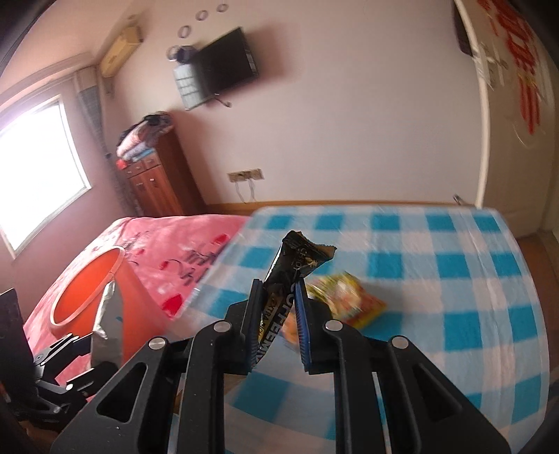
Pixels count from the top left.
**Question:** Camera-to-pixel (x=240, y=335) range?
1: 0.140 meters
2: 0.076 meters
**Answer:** 2

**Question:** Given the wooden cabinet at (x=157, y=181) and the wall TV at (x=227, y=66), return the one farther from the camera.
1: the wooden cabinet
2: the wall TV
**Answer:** 1

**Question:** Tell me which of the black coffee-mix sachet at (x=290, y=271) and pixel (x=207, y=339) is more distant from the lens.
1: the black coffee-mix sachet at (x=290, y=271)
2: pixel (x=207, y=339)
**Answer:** 1

